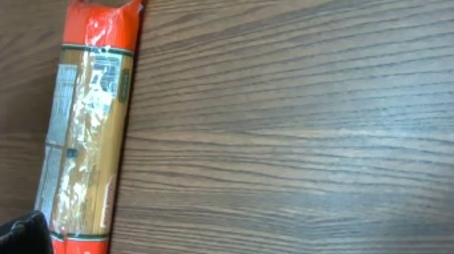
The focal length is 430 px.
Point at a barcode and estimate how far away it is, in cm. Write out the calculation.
Location: (65, 80)
Endpoints: (55, 143), (68, 63)
Span in pixels = sqrt((68 - 55)^2 + (143 - 63)^2) = 81 px
Real span ≈ 8.0 cm
Depth = focal length * real span / span in pixels = 430 * 8.0 / 81 = 42.5 cm
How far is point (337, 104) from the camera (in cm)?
37.7
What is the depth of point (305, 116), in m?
0.38
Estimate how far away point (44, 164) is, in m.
0.43
